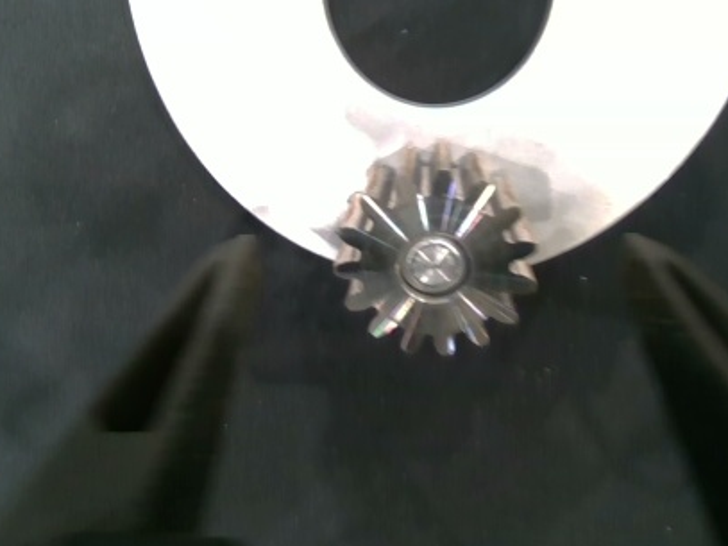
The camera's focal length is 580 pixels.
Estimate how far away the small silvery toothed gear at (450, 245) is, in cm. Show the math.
Real size ~ 3.7 cm
Opposite edges: (345, 279), (524, 222)
Size in the image = sqrt((524 - 345)**2 + (279 - 222)**2) = 188 px
Depth = focal length * real size / size in the image = 580 * 3.7 / 188 = 11.4 cm
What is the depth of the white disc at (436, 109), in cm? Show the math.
Real size ~ 12.7 cm
Opposite edges: (169, 109), (719, 109)
Size in the image = 719 - 169 = 550 px
Depth = focal length * real size / size in the image = 580 * 12.7 / 550 = 13.4 cm
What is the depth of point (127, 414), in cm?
8.2
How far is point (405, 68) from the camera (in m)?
0.135
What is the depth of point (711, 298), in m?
0.099
